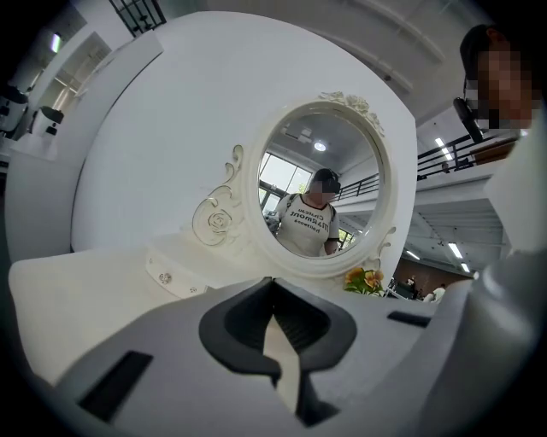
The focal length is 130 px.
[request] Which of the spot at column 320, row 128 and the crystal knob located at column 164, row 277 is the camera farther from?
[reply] The spot at column 320, row 128.
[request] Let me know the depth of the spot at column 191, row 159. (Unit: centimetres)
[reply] 31.6 cm.
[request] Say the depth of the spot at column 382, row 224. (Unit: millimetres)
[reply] 354 mm.
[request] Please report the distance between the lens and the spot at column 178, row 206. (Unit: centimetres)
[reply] 31.6 cm.
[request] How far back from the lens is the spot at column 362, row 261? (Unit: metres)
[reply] 0.350 m.
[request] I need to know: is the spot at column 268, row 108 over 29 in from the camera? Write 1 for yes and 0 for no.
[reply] 0
